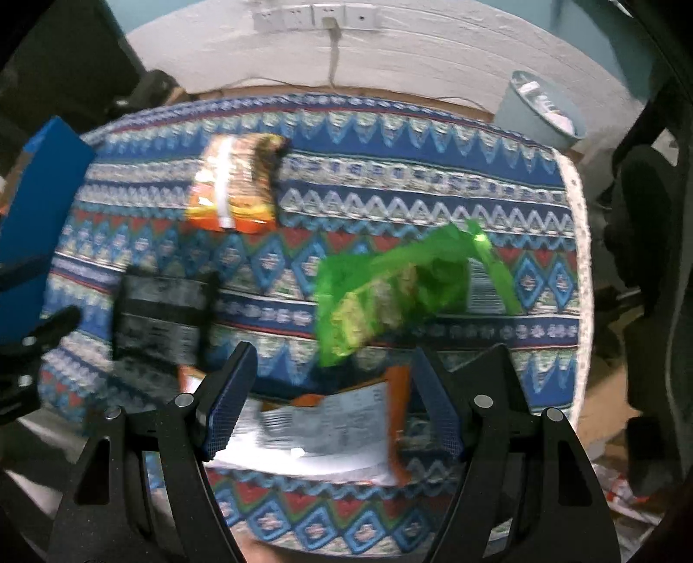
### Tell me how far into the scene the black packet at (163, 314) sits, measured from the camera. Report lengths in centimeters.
17 cm.

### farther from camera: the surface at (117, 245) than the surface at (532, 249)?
Yes.

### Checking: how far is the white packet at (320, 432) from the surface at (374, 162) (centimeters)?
21 cm.

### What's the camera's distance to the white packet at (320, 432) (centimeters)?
12 cm.

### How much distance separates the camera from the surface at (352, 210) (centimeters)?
21 cm.

